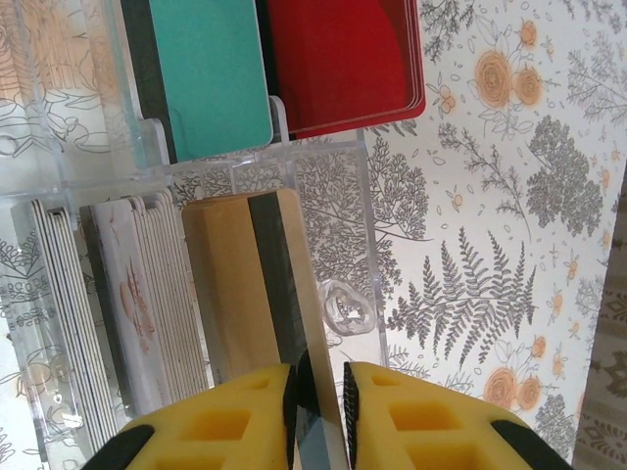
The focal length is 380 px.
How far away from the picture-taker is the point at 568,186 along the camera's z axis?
330 millimetres

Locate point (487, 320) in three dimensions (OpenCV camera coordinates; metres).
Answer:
(0.128, 0.065, 0.286)

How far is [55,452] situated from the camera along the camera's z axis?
0.155m

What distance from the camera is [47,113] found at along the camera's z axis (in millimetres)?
146

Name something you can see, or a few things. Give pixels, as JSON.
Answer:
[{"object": "clear tray", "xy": [362, 196]}]

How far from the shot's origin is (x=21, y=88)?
0.142 m

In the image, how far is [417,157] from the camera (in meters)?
0.241

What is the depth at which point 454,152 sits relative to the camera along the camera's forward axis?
0.257 metres

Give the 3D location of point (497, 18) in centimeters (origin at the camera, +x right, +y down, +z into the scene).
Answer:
(12.9, -15.5, 27.0)

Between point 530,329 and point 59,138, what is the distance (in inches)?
13.56

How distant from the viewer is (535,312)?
316 millimetres

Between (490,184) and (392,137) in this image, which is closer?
(392,137)

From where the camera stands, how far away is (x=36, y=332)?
0.149 metres

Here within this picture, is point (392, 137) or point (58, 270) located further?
point (392, 137)

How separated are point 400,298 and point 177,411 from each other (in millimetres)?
191

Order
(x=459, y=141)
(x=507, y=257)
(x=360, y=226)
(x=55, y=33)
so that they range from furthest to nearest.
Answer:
1. (x=507, y=257)
2. (x=459, y=141)
3. (x=360, y=226)
4. (x=55, y=33)

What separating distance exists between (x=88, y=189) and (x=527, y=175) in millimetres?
298

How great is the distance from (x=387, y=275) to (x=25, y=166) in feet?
0.611
